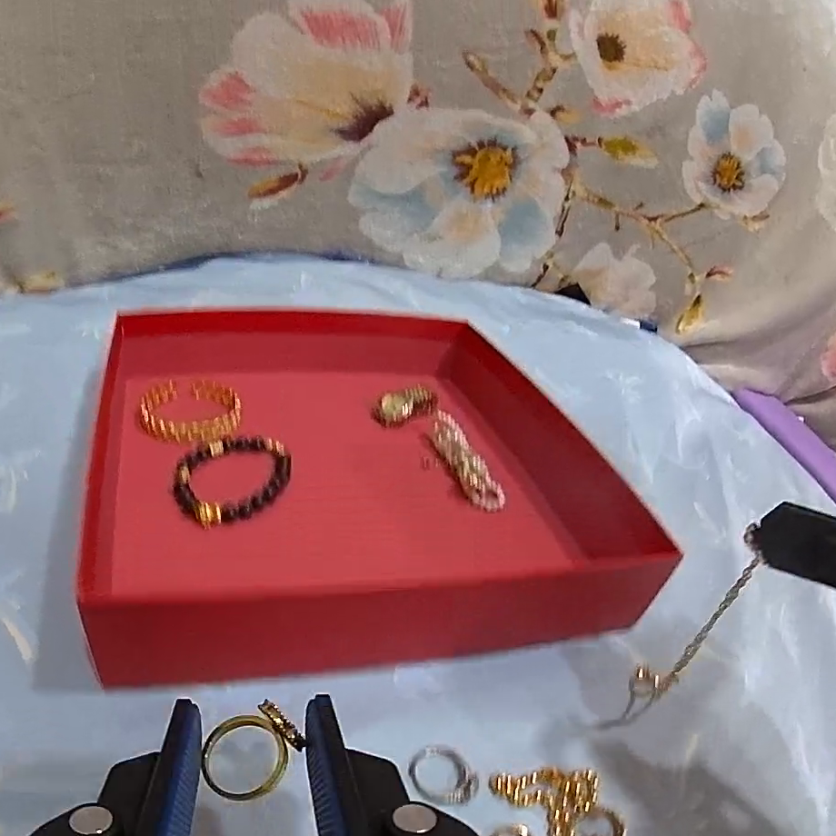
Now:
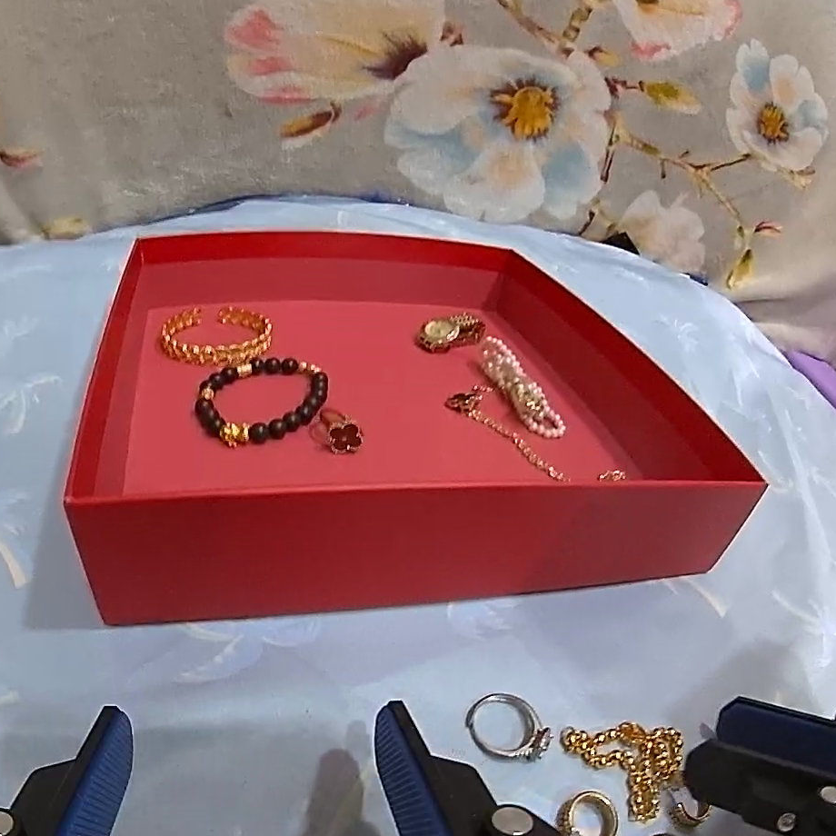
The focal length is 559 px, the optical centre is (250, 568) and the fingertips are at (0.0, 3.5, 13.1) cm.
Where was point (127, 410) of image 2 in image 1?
[113, 490]
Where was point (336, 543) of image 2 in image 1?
[298, 631]
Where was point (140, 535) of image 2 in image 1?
[138, 623]
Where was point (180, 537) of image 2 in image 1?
[171, 629]
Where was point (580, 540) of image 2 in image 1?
[506, 617]
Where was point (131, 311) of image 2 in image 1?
[114, 390]
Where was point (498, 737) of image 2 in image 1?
[435, 783]
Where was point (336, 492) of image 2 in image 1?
[298, 585]
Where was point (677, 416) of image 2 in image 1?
[606, 489]
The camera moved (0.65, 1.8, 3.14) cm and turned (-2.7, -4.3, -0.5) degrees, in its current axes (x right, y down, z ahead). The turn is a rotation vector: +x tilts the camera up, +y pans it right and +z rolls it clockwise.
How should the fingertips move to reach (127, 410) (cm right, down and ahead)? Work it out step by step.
Match in image 1: (113, 490)
Lens distortion: too large to triangulate
Depth ≈ 21.9 cm
Right of the camera ≈ -5.0 cm
Down from the camera ≈ -6.5 cm
Offset = (right, down, depth) − fingertips = (-5.0, -6.5, 21.9) − (0.0, 3.5, 13.1) = (-5.0, -10.0, 8.8) cm
Between the fingers? no
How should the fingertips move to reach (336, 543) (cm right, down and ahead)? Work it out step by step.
Match in image 1: (298, 631)
Lens distortion: small
Corrected for the turn = (298, 631) rotated by (2.7, 4.3, 0.5) degrees = (340, 605)
Shift in y = 605 − 543 = 62 px
Pixels from centre = 605 − 568 = 37 px
Depth = (focal length × move down − pixels from centre × move ahead) ÷ shift = (559 × 1.8 − 37 × 3.14) ÷ 62 = (1006.2 − 116.18) ÷ 62 = 890.02 ÷ 62 = 14.4 cm
Right of the camera = (x − centre x) × depth ÷ focal length = (336 − 250) × 14.4 ÷ 559 = 2.2 cm
Down from the camera = (y − centre y) × depth ÷ focal length = (543 − 568) × 14.4 ÷ 559 = -0.6 cm
Offset = (right, down, depth) − fingertips = (2.2, -0.6, 14.4) − (0.0, 3.5, 13.1) = (2.2, -4.1, 1.3) cm
Between the fingers? no
